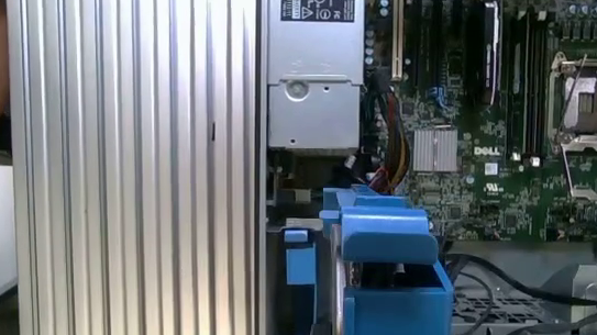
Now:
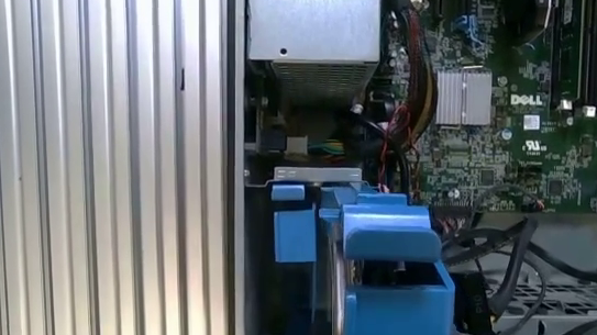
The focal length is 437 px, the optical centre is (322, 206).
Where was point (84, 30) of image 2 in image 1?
[136, 95]
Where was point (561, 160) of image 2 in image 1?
[515, 199]
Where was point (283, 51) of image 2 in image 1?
[292, 141]
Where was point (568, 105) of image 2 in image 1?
[518, 157]
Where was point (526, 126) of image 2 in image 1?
[486, 172]
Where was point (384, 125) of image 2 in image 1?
[370, 176]
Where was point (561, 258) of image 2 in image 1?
[514, 277]
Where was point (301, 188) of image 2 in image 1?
[305, 233]
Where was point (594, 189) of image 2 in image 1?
[542, 222]
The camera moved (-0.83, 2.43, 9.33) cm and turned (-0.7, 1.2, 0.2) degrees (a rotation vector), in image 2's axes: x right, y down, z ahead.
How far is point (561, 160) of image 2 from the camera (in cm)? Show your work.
Same point in image 1: (515, 199)
Lens distortion: small
Corrected for the turn = (515, 199) rotated by (0.7, -1.2, -0.2) degrees = (504, 193)
Disparity in x = 504 - 561 = -57 px
Pixels from centre = 504 - 322 = 182 px
Depth = (focal length · move right - pixels from centre · move ahead) / disparity = (437 · (-0.83) - 182 · 9.33) / (-57) = (-362.71 - 1698.06) / (-57) = -2060.77 / (-57) = 36.2 cm
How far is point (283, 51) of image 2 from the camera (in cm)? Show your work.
Same point in image 1: (292, 141)
Lens distortion: small
Corrected for the turn = (292, 141) rotated by (0.7, -1.2, -0.2) degrees = (282, 136)
Disparity in y = 136 - 51 = 85 px
Pixels from centre = 136 - 206 = -70 px
Depth = (focal length · move down - pixels from centre · move ahead) / disparity = (437 · 2.43 - (-70) · 9.33) / 85 = (1061.91 - (-653.1)) / 85 = 1715.01 / 85 = 20.2 cm
